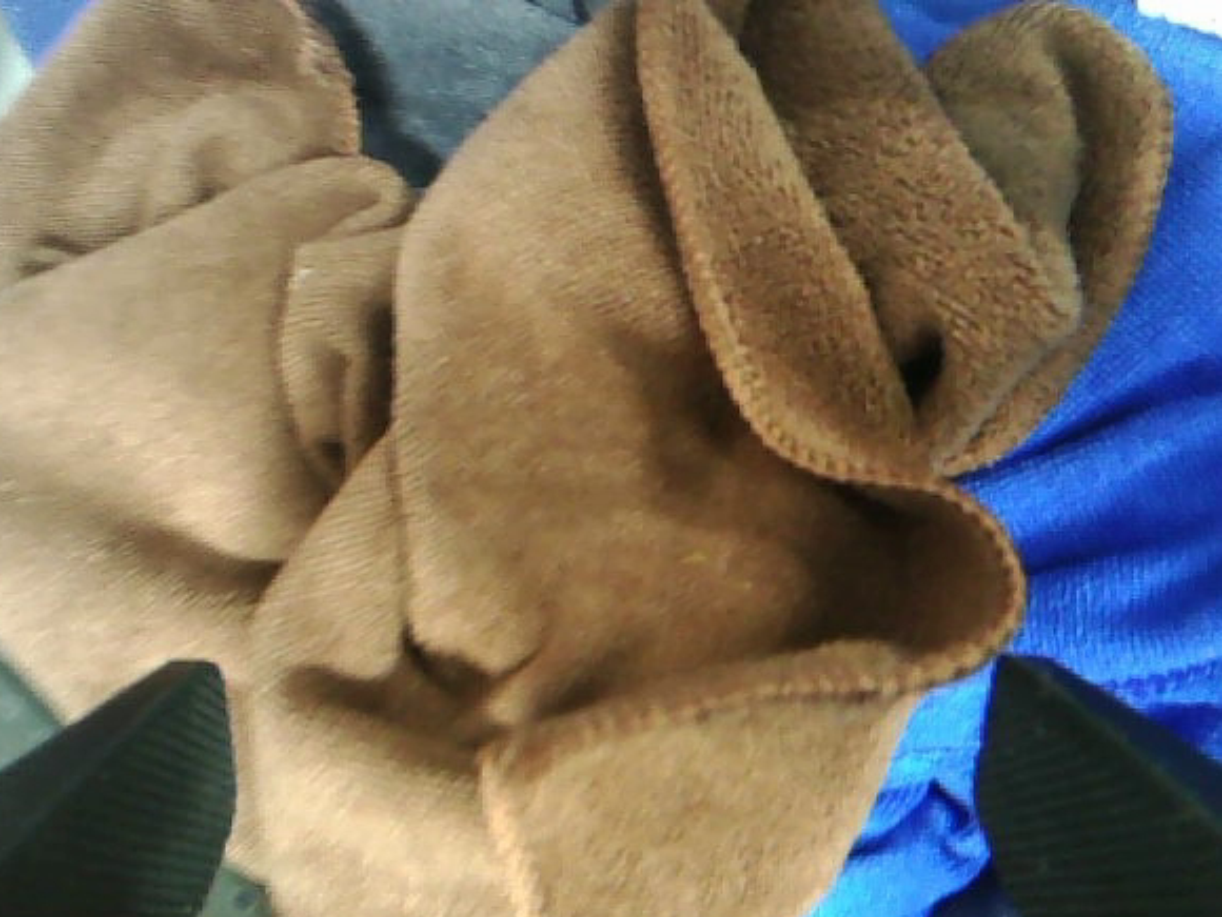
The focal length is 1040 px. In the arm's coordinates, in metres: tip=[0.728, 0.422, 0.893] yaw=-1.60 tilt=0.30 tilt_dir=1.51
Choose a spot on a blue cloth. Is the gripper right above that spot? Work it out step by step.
Blue cloth: at (1157, 462)
Going straight down, the gripper lands at: (685, 569)
Gap right in the image ≈ 0.067 m
Gap up in the image ≈ 0.018 m
Image right, in the arm's axes = (cos(yaw), sin(yaw)) = (cos(-1.60), sin(-1.60)) = (-0.029, -1.000)
Image up, in the arm's axes = (-sin(yaw), cos(yaw)) = (1.000, -0.029)
Move = gap right · image right + gap up · image up = 0.067 · (-0.029, -1.000) + 0.018 · (1.000, -0.029) = (0.016, -0.068) m
Target = tip + move = (0.728, 0.422) + (0.016, -0.068) = (0.744, 0.354) m
Distance to move = √(0.016² + (-0.068)²) = 0.070 m
Lined up (within 0.02 m)? 0.070 ≥ 0.02, so no
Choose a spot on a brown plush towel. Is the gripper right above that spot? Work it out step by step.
Brown plush towel: at (567, 506)
Going straight down, the gripper lands at: (685, 569)
Gap right in the image ≈ -0.020 m
Gap up in the image ≈ 0.006 m
Image right, in the arm's axes = (cos(yaw), sin(yaw)) = (cos(-1.60), sin(-1.60)) = (-0.029, -1.000)
Image up, in the arm's axes = (-sin(yaw), cos(yaw)) = (1.000, -0.029)
Move = gap right · image right + gap up · image up = -0.020 · (-0.029, -1.000) + 0.006 · (1.000, -0.029) = (0.007, 0.020) m
Target = tip + move = (0.728, 0.422) + (0.007, 0.020) = (0.735, 0.442) m
Distance to move = √(0.007² + 0.020²) = 0.021 m
Lined up (within 0.02 m)? 0.021 ≥ 0.02, so no
